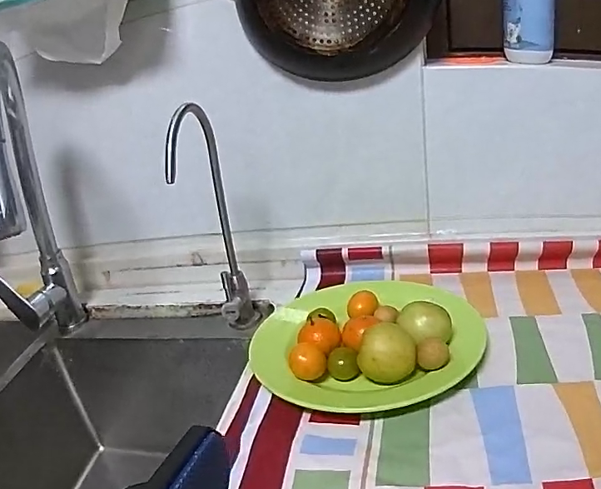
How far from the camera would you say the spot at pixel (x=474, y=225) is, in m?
0.593 m
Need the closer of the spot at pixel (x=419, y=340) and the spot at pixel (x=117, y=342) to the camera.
the spot at pixel (x=419, y=340)
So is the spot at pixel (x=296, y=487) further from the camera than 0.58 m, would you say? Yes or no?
no
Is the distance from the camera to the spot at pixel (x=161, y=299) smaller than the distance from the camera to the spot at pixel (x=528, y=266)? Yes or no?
no
